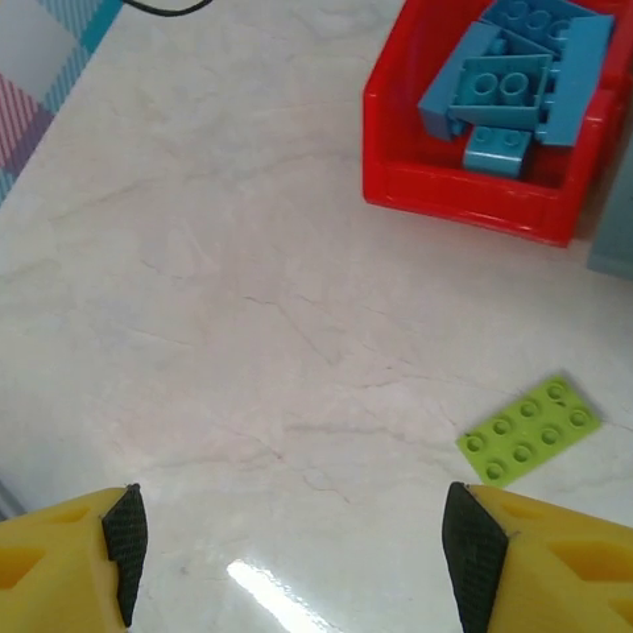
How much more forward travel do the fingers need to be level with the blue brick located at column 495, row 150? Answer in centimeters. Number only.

23.4

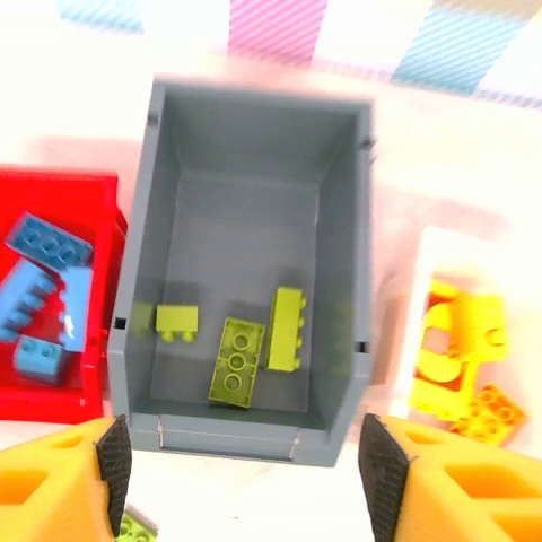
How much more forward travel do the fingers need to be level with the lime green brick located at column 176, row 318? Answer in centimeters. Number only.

22.1

